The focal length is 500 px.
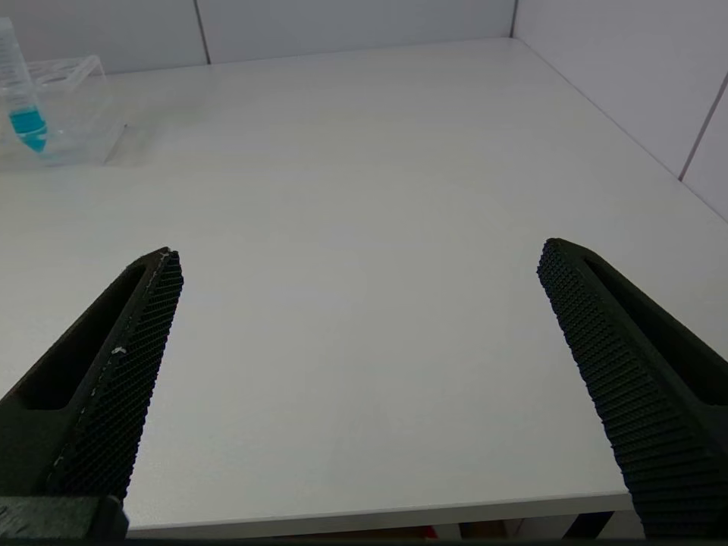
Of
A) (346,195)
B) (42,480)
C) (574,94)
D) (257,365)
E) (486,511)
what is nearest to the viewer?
(42,480)

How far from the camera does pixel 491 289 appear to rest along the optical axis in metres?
0.334

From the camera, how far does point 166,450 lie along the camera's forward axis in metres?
0.247

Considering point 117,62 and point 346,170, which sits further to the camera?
point 117,62

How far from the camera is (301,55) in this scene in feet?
2.290

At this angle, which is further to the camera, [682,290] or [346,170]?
[346,170]

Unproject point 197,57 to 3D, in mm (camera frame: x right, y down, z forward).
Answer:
(-238, -308, 689)

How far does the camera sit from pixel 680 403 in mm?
78

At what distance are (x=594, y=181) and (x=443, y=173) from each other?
0.410 ft

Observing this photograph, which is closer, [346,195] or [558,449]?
[558,449]

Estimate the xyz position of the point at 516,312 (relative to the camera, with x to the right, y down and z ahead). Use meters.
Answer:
(0.095, 0.025, 0.320)

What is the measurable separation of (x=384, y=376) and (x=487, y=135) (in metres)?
0.311

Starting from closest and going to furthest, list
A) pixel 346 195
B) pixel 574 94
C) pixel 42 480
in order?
pixel 42 480 → pixel 346 195 → pixel 574 94

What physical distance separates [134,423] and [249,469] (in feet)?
0.557

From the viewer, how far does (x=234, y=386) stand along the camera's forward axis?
27.7 cm

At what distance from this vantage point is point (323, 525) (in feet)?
0.744

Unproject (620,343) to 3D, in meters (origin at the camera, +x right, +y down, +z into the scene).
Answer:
(0.046, 0.013, 0.093)

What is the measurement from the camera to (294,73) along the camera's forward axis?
64.5 cm

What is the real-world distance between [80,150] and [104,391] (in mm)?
489

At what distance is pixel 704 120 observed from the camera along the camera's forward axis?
1.298ft

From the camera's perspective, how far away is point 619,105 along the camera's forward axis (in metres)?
0.503

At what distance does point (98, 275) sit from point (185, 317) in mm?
86

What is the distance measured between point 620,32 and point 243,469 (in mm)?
500
